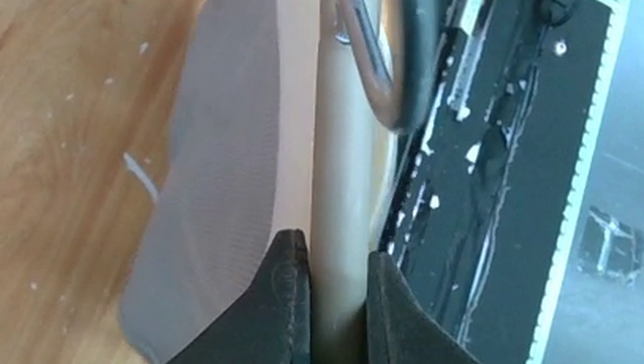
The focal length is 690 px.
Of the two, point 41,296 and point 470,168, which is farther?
point 470,168

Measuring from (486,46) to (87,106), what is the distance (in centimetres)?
25.6

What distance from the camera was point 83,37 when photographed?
35.6 centimetres

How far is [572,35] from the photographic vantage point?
47.8cm

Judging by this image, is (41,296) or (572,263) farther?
(572,263)

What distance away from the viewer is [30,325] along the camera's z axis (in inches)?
13.12

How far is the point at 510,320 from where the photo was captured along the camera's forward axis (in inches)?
17.03

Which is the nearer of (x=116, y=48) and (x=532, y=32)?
(x=116, y=48)

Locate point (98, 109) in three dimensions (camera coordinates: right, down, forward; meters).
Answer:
(-0.115, -0.037, 0.355)

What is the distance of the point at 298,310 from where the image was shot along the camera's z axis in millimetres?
104

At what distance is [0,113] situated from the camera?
0.338m

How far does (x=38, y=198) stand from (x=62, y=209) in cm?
1.2

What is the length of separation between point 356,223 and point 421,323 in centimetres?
2.3

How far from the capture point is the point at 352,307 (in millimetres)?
114

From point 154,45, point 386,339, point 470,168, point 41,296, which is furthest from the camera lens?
point 470,168

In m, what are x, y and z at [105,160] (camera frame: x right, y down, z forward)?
(-0.111, -0.011, 0.354)

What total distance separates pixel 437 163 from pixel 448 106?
0.039 m

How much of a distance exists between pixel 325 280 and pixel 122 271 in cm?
25.9

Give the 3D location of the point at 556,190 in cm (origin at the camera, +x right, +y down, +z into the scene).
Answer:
(15.9, 0.6, 45.8)

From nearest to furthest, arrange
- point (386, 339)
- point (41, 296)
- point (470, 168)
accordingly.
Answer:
1. point (386, 339)
2. point (41, 296)
3. point (470, 168)

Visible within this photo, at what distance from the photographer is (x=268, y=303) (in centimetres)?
10.6

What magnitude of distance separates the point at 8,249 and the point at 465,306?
0.260 meters

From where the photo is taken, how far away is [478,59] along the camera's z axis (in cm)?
44.9
